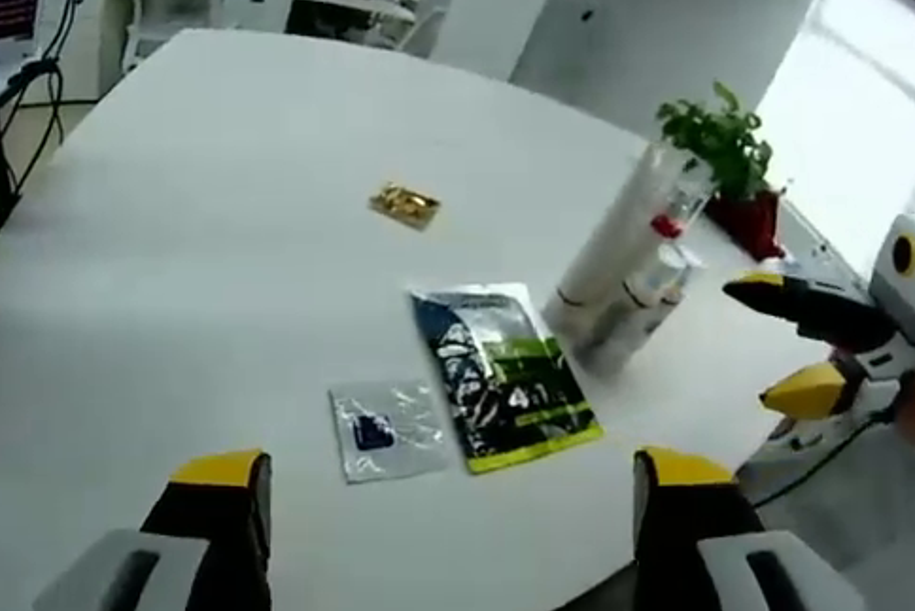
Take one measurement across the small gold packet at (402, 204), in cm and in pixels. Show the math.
Actual size ≈ 6.4 cm
Edges: (377, 195), (433, 216)
Size in pixels = √((433 − 377)² + (216 − 195)²) = 60 px
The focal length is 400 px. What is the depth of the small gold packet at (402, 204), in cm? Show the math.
Distance from the camera = focal length × actual size ÷ size in pixels = 400 × 6.4 ÷ 60 = 42.7 cm
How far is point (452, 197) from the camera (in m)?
0.467
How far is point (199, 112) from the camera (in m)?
0.423
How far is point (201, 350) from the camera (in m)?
0.213
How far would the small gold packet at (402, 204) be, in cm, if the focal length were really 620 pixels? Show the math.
Distance from the camera = focal length × actual size ÷ size in pixels = 620 × 6.4 ÷ 60 = 66.1 cm
